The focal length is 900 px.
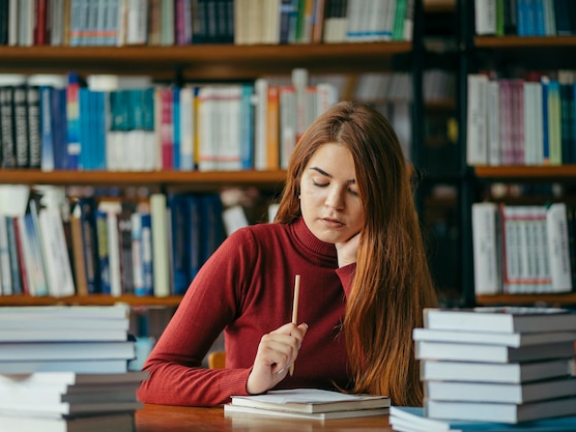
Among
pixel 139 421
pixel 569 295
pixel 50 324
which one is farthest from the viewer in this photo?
pixel 569 295

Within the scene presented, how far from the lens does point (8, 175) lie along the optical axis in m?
2.70

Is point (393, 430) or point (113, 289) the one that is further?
point (113, 289)

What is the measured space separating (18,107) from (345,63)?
1.02 meters

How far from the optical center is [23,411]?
112cm

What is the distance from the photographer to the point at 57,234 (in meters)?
2.71

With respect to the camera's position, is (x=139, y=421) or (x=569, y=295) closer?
(x=139, y=421)

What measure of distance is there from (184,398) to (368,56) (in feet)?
4.94

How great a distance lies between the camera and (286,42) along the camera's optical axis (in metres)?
2.71

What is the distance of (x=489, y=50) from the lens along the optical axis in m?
2.77

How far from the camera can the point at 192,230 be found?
273cm

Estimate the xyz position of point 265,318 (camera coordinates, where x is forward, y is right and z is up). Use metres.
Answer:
(1.87, -0.05, -0.21)

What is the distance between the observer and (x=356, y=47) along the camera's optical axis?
269cm

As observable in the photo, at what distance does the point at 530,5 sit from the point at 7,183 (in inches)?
67.1

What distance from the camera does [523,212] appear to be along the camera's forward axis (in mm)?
2696

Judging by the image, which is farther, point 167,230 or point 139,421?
point 167,230

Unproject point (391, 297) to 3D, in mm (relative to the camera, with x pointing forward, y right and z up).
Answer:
(1770, 202, -160)

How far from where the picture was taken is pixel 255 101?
2714 mm

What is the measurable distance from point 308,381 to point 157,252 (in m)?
1.03

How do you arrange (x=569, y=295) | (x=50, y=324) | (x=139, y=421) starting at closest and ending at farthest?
(x=50, y=324) < (x=139, y=421) < (x=569, y=295)

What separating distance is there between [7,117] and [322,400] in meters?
1.72

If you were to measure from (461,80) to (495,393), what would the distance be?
1.76 m

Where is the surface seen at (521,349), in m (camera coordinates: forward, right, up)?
(1.11, 0.29, -0.16)
